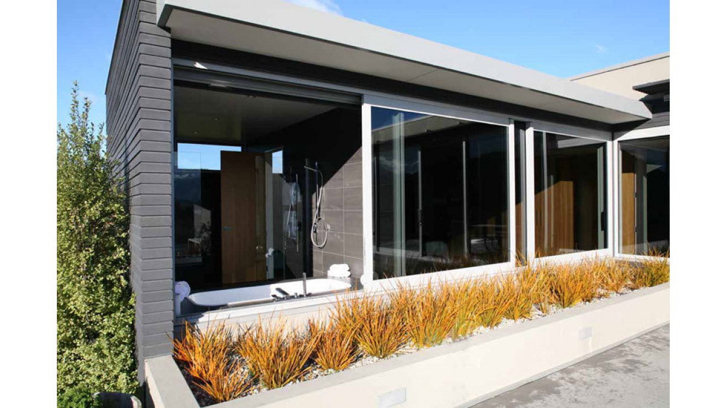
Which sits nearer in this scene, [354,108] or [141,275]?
[141,275]

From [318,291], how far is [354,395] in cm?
278

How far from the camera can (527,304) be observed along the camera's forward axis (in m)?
4.29

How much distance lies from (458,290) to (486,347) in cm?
94

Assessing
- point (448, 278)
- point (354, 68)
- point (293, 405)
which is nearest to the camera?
point (293, 405)

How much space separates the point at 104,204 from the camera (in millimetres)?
3936

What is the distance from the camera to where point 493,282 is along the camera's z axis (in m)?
4.58

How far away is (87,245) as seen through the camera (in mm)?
3816

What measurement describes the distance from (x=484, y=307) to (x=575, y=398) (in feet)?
3.21

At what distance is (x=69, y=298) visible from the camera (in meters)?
3.70

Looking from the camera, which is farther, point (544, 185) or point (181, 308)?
point (544, 185)

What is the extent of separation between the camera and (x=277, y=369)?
2.80 metres

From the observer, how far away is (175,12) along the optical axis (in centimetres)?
317

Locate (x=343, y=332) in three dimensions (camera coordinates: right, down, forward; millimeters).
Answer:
(-148, 967, 3332)

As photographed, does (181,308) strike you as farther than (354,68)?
No

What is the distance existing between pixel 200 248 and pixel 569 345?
6197 mm

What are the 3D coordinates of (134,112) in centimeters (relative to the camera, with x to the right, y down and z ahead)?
(-187, -75, 362)

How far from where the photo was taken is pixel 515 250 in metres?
6.58

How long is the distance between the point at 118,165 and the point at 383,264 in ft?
10.8

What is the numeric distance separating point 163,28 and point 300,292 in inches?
126

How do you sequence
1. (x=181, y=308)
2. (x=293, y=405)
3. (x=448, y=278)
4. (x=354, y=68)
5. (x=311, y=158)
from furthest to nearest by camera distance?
(x=311, y=158) > (x=448, y=278) > (x=354, y=68) > (x=181, y=308) > (x=293, y=405)

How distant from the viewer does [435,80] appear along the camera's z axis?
5098 millimetres

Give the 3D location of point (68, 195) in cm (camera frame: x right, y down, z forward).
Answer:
(-251, -7, 377)
